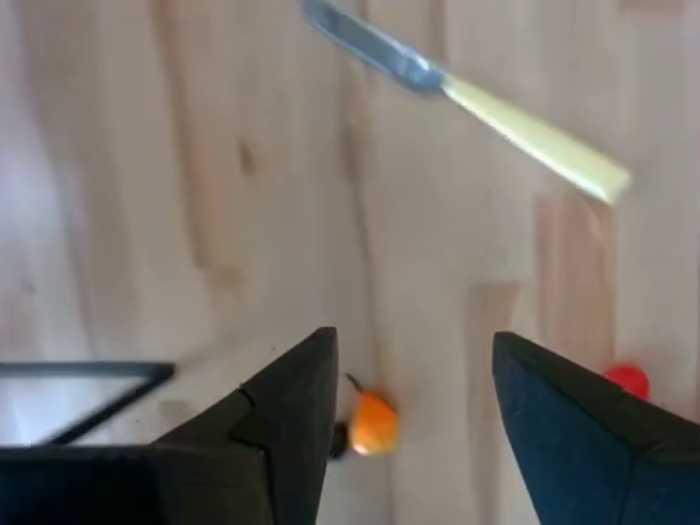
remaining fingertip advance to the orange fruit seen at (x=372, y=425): 14 cm
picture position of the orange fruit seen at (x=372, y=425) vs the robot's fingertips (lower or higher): Lower
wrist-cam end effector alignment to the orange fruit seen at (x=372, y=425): Left 1 cm, down 13 cm
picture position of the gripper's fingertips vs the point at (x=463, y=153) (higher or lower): Lower
